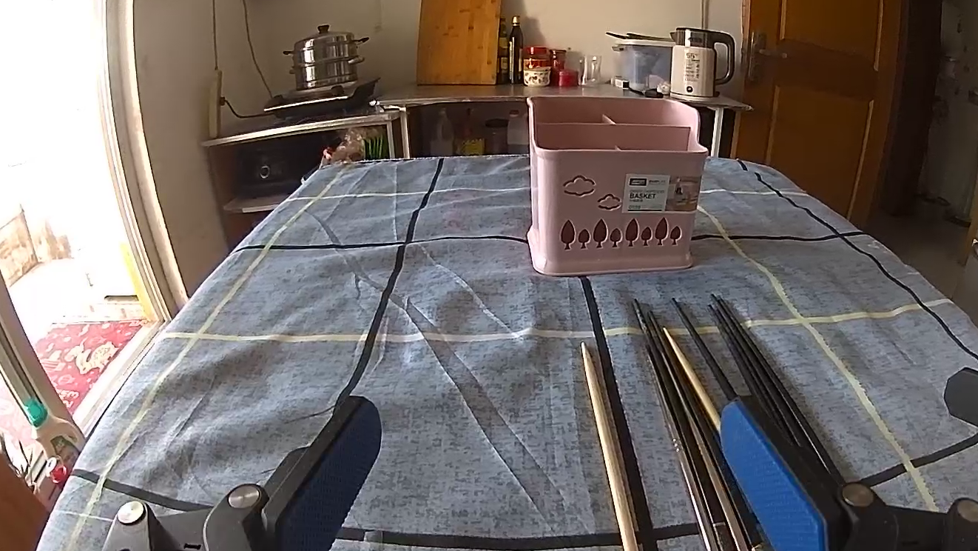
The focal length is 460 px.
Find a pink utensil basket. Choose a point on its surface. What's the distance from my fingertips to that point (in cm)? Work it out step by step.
Where the fingertips would meet: pixel (551, 392), depth ≈ 13.1 cm
Pink utensil basket: pixel (613, 167), depth ≈ 35.4 cm
Forward = object depth − fingertip depth = 35.4 − 13.1 = 22.3 cm
Right of the fingertips ≈ 4.9 cm
Down from the fingertips ≈ -11.9 cm
Straight-line distance = √(forward² + right² + down²) = √(22.3² + 4.9² + (-11.9)²) = 25.7 cm
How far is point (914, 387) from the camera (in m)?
0.247
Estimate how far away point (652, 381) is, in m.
0.275
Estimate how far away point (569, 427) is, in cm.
24.2
